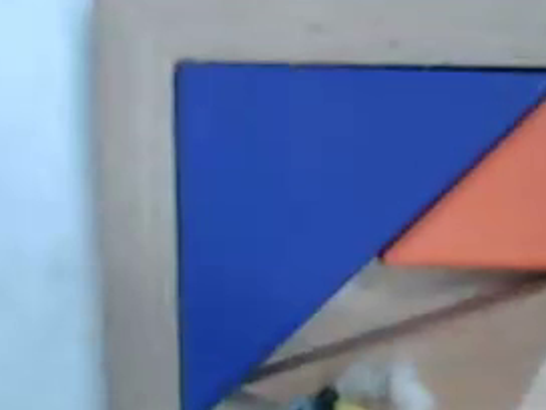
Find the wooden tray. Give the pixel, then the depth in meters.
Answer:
[135,228], 0.114 meters

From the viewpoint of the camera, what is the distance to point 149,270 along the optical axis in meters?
0.114

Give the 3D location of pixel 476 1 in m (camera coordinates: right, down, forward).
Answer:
(0.024, -0.024, 0.106)

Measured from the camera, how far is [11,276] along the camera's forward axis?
4.94 inches

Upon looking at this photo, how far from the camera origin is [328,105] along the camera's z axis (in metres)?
0.109

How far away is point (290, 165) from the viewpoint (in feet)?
0.361

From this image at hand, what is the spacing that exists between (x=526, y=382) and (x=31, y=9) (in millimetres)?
80

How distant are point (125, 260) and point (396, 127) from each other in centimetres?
3.7

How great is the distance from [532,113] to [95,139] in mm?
52

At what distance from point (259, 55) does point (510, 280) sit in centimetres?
4.3

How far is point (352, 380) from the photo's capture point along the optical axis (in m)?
0.120

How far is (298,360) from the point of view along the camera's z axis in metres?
0.121

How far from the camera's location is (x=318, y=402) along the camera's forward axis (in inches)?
4.72

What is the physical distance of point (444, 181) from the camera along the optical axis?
0.353 feet

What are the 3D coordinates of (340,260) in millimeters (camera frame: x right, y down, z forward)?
(8, 7, 111)
